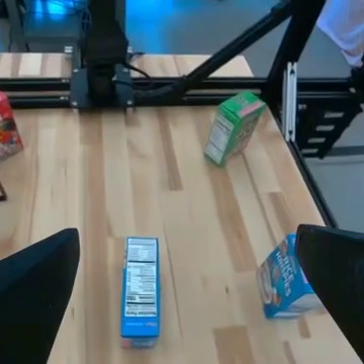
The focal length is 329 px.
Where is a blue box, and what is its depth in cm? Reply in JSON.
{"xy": [140, 288], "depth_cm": 39.4}
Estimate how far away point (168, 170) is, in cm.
59.7
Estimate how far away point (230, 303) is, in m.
0.46
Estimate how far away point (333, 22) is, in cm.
298.7
